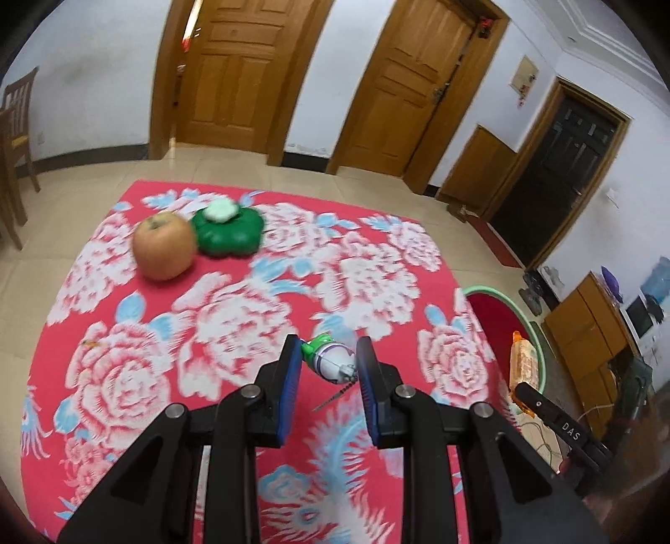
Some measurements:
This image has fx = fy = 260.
Which one's further back, the red floral tablecloth near x=235, y=318 or the spot at x=310, y=263?
Answer:
the spot at x=310, y=263
How far does the spot at x=221, y=194 lie from the point of view of this shot?
Answer:
about 361 mm
quick q: the spot at x=545, y=301 under 4000 mm from the cam? Reply YES or NO.
Answer:
YES
The spot at x=321, y=429 and the spot at x=538, y=354: which one is nearer to the camera?
Answer:
the spot at x=321, y=429
Is the spot at x=375, y=147 nearer to the camera than the spot at x=380, y=97, or the other way round?
Answer:
the spot at x=380, y=97
Not the pixel distance, the real one: how far is the red floral tablecloth near x=235, y=318 from the spot at x=538, y=354?
Answer:
about 516 mm
